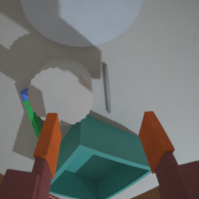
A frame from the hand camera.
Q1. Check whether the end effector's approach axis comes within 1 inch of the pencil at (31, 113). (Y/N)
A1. N

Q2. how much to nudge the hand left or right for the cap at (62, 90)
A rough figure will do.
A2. left: 1 inch

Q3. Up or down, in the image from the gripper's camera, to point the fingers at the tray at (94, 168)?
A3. down

